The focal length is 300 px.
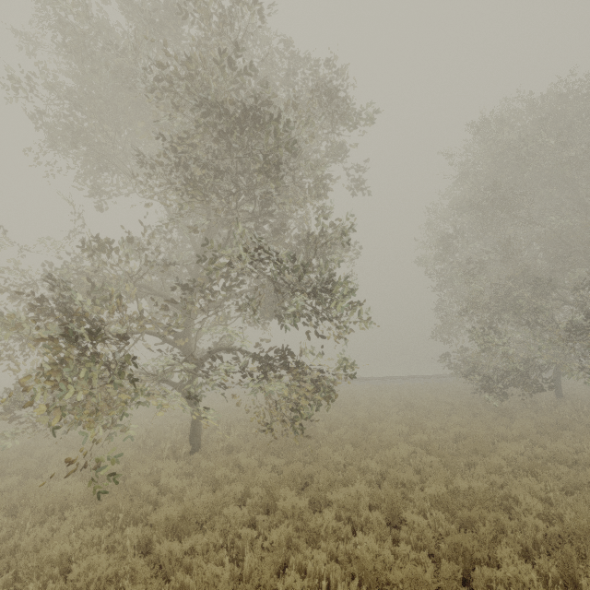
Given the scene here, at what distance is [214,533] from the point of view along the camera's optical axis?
582 centimetres

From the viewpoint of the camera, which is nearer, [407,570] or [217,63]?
[407,570]

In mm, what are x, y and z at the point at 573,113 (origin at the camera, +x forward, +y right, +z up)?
(12859, 12156, 7896)

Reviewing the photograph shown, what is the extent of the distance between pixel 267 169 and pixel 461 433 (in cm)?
1222

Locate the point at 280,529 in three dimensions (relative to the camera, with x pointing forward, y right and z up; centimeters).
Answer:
(533, -26, -424)

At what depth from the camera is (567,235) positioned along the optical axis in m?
15.3

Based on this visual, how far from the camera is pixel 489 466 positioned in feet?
27.3

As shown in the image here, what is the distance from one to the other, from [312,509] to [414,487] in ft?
8.69

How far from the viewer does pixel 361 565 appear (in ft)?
15.4

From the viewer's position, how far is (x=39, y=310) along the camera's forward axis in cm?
651

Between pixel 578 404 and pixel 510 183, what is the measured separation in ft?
40.5

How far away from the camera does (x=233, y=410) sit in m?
18.0

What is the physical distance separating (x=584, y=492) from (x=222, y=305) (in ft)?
37.8

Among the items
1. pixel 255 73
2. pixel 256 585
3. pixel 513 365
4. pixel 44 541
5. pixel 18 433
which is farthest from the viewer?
pixel 513 365

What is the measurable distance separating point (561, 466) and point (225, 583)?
9509 millimetres

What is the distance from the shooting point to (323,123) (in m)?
10.5

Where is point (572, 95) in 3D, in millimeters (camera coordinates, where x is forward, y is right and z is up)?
(12836, 12094, 8684)

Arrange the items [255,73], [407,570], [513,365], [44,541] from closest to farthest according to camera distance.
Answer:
1. [407,570]
2. [44,541]
3. [255,73]
4. [513,365]

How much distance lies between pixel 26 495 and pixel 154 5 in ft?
47.8

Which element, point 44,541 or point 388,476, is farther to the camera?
point 388,476

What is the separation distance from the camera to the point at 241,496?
24.8 feet

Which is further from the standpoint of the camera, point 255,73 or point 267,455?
point 267,455

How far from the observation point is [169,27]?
920 cm
